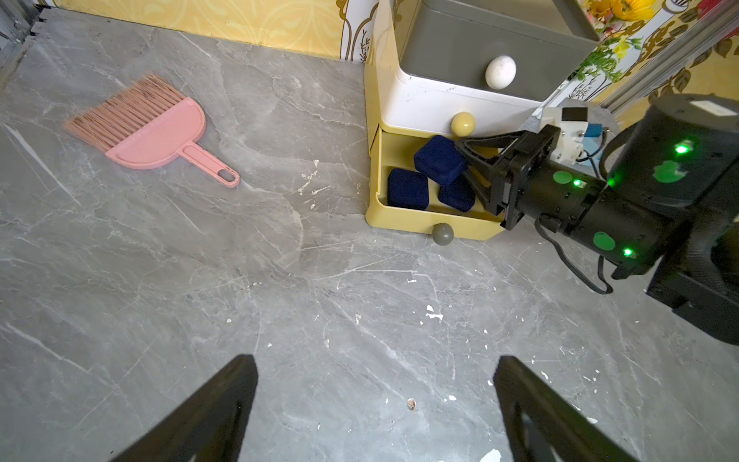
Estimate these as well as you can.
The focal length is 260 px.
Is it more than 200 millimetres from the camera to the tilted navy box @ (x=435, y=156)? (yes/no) Yes
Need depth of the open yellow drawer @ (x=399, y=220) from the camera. Approximately 343 millimetres
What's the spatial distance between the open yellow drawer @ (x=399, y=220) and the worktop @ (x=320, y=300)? Approximately 138 millimetres
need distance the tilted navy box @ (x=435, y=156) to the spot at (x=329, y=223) Approximately 167 millimetres
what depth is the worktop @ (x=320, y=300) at Approximately 309 millimetres
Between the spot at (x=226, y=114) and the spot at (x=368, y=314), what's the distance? Approximately 338 millimetres
